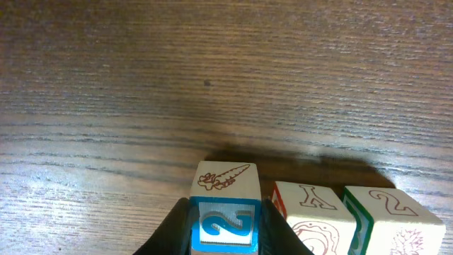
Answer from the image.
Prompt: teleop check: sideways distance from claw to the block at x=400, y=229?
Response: Roughly 2.9 inches right for the block at x=400, y=229.

